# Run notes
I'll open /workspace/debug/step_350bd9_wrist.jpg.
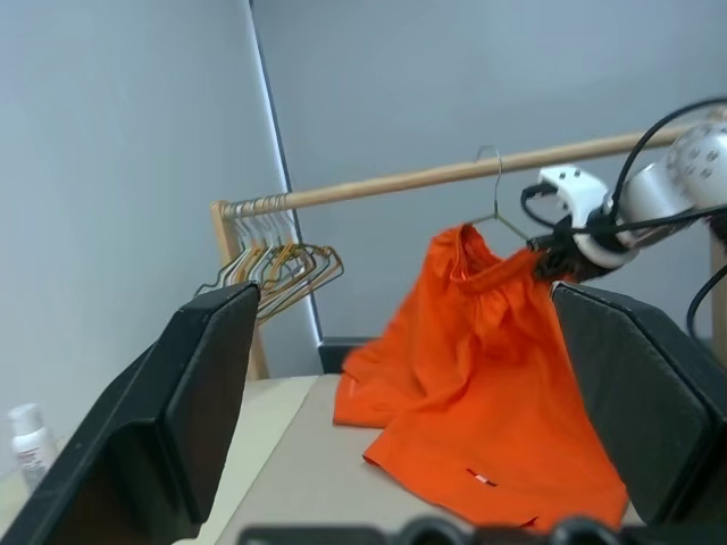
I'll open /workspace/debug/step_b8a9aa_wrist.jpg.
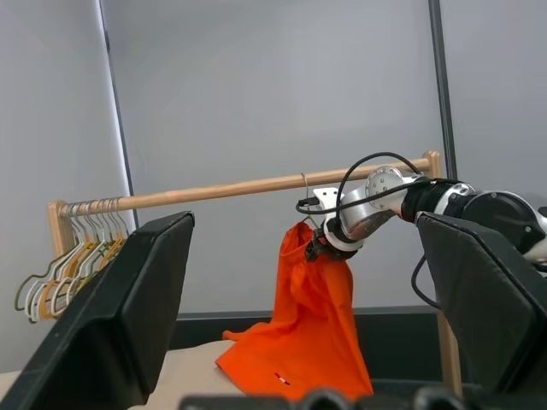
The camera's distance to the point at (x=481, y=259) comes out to 0.073 metres.
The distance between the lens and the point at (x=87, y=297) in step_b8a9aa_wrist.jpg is 0.063 metres.
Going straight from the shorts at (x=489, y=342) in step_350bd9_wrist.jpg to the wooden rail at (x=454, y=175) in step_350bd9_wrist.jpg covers 0.214 metres.
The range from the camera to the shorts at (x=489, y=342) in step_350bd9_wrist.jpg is 0.538 metres.
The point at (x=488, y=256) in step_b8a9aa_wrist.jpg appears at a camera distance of 0.072 metres.
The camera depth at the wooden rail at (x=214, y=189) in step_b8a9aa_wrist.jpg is 0.610 metres.
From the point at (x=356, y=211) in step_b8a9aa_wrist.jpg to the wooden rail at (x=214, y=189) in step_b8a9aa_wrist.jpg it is 0.269 metres.
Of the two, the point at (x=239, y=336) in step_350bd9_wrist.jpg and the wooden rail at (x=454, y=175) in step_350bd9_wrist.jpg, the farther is the wooden rail at (x=454, y=175) in step_350bd9_wrist.jpg.
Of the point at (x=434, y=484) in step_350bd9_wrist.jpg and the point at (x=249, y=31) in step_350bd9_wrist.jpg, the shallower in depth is the point at (x=434, y=484) in step_350bd9_wrist.jpg.
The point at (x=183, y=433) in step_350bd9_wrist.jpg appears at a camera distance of 0.066 metres.
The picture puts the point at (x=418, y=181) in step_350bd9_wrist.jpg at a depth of 0.631 metres.
